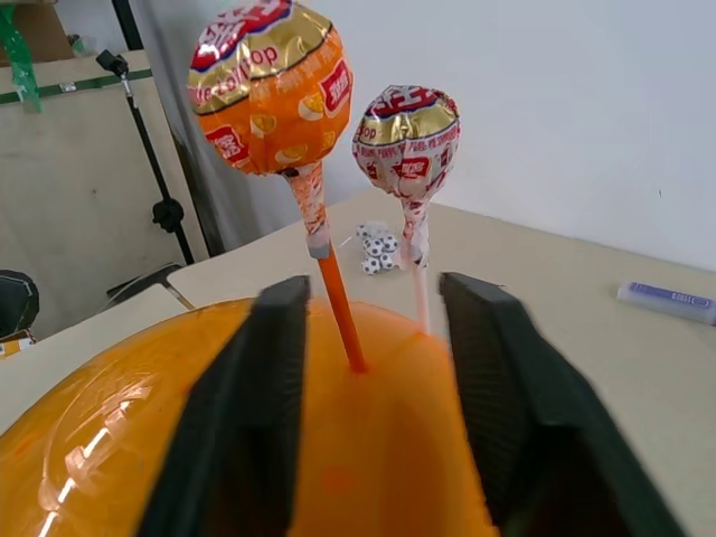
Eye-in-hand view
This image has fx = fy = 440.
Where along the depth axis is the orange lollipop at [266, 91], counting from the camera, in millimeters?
94
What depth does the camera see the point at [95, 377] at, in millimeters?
146
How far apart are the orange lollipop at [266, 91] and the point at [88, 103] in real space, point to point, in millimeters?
954
